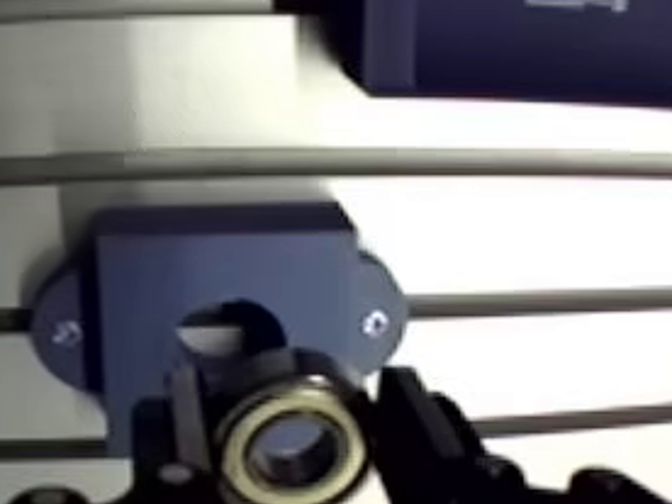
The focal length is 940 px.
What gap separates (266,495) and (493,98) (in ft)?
0.443

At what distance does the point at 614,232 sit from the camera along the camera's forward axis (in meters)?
0.318

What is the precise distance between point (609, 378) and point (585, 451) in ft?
0.107

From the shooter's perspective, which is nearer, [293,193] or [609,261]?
[293,193]

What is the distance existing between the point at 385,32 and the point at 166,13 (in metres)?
0.067

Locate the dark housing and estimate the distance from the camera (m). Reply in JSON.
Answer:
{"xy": [217, 310], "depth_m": 0.289}

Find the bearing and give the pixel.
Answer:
(290, 444)

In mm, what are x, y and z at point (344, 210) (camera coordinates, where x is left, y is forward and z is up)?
(-3, 284, 12)

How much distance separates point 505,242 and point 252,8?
0.112m

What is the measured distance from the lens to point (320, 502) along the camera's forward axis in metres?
0.177

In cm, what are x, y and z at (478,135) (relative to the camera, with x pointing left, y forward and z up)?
(-4.6, 29.4, 3.7)

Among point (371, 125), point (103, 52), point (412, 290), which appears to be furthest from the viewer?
point (412, 290)

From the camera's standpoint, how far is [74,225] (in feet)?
0.908

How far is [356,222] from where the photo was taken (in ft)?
0.972

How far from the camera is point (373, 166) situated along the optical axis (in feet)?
0.973

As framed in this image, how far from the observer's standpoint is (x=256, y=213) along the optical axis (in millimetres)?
277

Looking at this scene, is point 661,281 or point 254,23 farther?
point 661,281

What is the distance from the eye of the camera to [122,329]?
0.266 m

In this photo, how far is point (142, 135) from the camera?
27.1 centimetres
